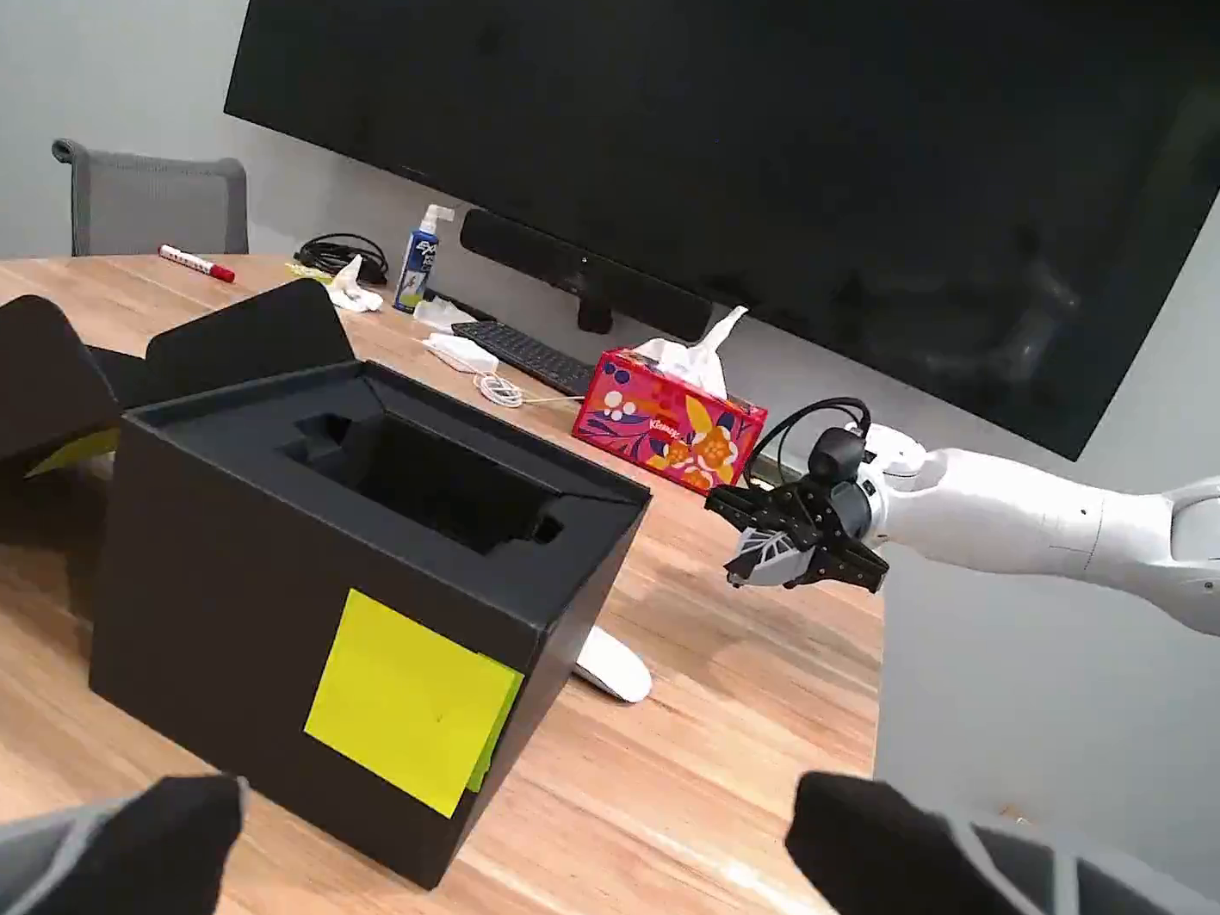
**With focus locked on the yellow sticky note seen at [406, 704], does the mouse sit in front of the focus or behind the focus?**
Behind the focus.

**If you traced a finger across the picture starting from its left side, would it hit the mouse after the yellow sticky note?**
Yes.

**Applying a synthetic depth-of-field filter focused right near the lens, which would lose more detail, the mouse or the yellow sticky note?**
The mouse.

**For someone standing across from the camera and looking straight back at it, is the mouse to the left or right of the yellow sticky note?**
Left.

